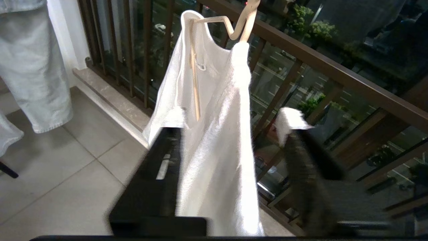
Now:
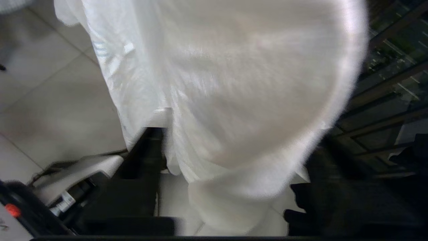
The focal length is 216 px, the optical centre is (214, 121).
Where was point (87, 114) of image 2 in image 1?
[90, 225]
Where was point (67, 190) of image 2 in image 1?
out of view
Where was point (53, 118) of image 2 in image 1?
[53, 231]
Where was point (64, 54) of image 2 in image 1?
[78, 160]
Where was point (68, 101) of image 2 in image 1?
[73, 210]
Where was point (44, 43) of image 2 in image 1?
[62, 150]
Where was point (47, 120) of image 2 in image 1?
[47, 233]
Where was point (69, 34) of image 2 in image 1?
[87, 141]
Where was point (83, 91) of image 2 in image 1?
[90, 198]
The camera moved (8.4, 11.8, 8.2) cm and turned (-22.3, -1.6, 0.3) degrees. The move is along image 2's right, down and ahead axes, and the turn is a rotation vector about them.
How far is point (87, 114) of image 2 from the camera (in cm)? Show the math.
Match in image 1: (90, 225)
Lens distortion: small
With the camera's turn undone = (90, 225) rotated by (22.3, 1.6, -0.3) degrees = (110, 134)
Shift in x = 110 - 87 = 23 px
Pixels from centre = 110 - 214 = -104 px
Depth = (focal length * move right - pixels from centre * move ahead) / shift = (216 * 8.4 - (-104) * 8.2) / 23 = (1814.4 - (-852.8)) / 23 = 2667.2 / 23 = 116.0 cm
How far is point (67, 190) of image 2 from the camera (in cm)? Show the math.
Match in image 1: out of view, so can't triangulate
Depth by eye ≈ 92.6 cm
